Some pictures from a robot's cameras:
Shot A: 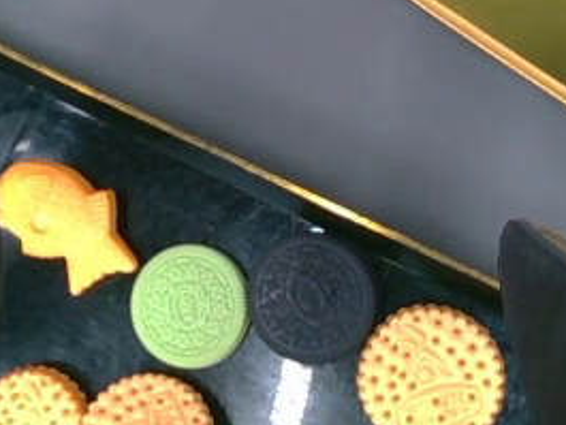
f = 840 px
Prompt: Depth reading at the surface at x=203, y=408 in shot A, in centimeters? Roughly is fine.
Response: 30 cm, roughly.

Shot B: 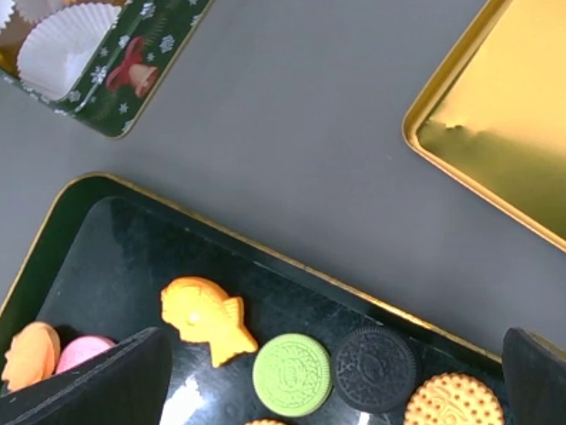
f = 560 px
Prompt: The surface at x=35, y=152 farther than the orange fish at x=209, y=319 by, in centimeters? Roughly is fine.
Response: It's 9 cm farther away.

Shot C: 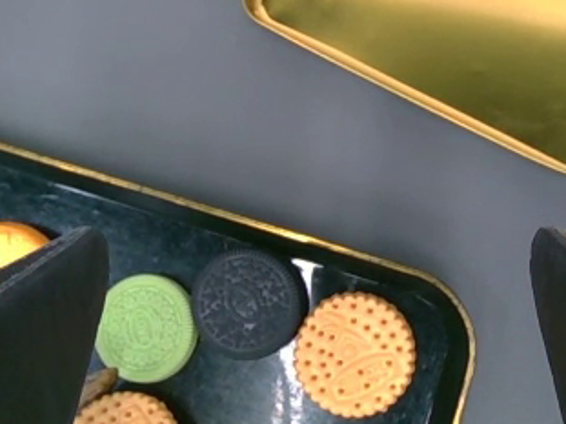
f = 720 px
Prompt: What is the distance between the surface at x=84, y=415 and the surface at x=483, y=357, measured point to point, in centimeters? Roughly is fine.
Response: Approximately 16 cm.

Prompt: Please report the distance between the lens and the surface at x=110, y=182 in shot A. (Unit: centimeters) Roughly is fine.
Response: I'd say 33 cm.

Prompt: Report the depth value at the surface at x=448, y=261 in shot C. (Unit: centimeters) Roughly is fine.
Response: Its depth is about 29 cm.

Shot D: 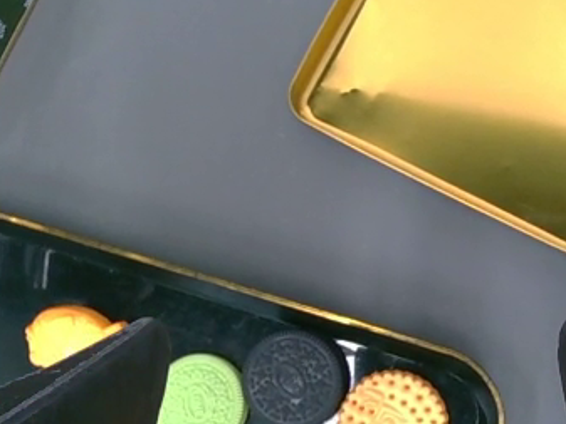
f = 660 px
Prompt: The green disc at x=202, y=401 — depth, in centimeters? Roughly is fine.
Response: It's roughly 30 cm from the lens.

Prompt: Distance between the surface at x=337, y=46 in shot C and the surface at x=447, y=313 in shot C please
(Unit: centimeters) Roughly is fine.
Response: Around 12 cm.

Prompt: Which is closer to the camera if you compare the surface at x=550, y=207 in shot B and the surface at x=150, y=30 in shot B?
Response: That's the surface at x=550, y=207 in shot B.

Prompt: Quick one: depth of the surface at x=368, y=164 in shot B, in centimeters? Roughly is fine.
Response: I'd estimate 32 cm.

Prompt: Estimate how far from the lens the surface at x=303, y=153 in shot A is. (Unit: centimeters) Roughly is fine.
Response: About 31 cm.

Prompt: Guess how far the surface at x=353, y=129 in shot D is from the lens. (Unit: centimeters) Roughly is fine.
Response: Maybe 32 cm.

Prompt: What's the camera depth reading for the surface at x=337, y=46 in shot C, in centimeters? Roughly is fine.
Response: That's 31 cm.

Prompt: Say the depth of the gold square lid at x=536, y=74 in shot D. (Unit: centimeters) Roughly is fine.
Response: I'd estimate 30 cm.

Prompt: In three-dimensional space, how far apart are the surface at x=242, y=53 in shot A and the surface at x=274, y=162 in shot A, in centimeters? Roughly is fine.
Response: Around 4 cm, point to point.

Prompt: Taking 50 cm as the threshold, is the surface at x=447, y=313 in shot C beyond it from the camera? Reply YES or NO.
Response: NO

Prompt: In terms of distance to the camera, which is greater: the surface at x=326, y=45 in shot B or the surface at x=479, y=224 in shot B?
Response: The surface at x=326, y=45 in shot B is more distant.

